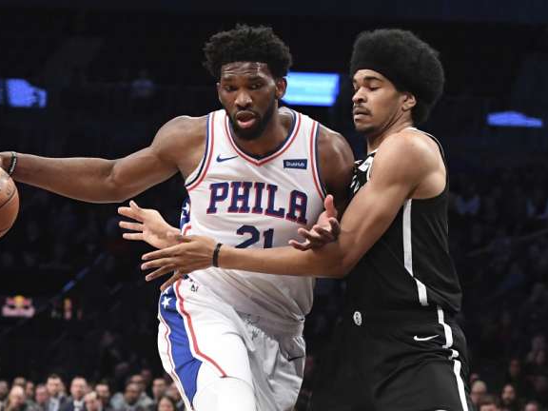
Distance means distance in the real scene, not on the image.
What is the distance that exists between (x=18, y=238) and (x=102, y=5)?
509 cm

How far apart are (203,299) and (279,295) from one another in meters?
0.35

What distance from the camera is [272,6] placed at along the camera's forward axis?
21.0m

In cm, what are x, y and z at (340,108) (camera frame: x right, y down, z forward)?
(112, -164, 1857)

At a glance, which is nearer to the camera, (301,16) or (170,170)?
(170,170)

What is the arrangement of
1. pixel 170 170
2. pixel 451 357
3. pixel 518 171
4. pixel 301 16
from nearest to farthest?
pixel 451 357
pixel 170 170
pixel 518 171
pixel 301 16

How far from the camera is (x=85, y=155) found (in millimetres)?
18075

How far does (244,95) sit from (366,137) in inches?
23.2

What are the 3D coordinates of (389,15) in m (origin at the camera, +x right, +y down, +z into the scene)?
(2.21, -3.62, 20.89)

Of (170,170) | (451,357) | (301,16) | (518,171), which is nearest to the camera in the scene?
(451,357)

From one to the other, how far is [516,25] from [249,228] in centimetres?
1991

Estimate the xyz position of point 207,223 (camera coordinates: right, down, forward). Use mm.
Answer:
(-298, 79, 4932)

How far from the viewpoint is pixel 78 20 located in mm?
25083

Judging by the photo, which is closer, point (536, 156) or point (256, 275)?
point (256, 275)

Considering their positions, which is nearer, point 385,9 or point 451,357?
point 451,357

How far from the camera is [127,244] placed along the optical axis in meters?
17.5

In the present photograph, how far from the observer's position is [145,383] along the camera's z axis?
14.0m

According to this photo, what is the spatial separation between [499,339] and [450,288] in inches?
387

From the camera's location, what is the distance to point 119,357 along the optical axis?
15.5 metres

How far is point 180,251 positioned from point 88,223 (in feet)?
48.7

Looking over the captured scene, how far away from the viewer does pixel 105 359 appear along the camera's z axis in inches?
608

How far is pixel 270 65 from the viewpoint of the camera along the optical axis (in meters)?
4.91

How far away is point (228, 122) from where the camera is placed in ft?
16.3
